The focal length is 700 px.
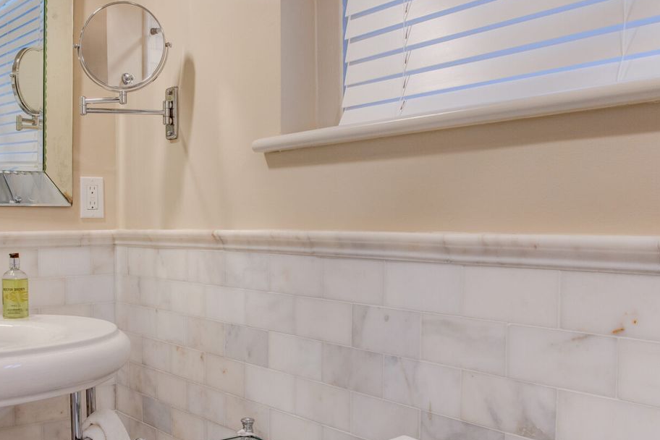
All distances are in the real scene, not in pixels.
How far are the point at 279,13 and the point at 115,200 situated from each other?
2.73 ft

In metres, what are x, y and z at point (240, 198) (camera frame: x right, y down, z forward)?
(-0.21, -0.05, 1.60)

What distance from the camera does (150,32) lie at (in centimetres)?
173

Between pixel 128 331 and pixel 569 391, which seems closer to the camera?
pixel 569 391

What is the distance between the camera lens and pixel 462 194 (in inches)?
46.4

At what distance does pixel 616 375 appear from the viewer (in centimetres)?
99

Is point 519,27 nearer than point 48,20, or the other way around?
point 519,27

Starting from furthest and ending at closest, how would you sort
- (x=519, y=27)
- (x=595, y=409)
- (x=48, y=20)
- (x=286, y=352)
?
(x=48, y=20)
(x=286, y=352)
(x=519, y=27)
(x=595, y=409)

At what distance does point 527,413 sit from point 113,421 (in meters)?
0.89

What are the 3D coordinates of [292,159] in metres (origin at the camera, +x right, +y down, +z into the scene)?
(-0.08, -0.13, 1.47)

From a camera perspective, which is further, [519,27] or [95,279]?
[95,279]

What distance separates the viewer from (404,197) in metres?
1.26

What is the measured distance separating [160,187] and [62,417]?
702 millimetres

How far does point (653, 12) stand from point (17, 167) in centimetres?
149

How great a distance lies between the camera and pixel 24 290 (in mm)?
1629

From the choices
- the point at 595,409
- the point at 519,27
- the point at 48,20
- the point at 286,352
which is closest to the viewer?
the point at 595,409

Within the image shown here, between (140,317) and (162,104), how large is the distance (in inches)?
23.2

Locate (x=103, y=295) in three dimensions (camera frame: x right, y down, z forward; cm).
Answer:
(-66, 22, 197)

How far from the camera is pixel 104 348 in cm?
131

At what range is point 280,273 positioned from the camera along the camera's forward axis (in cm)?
147

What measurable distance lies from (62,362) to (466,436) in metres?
0.70

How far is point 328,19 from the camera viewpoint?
1.53m

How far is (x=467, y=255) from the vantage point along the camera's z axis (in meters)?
1.14
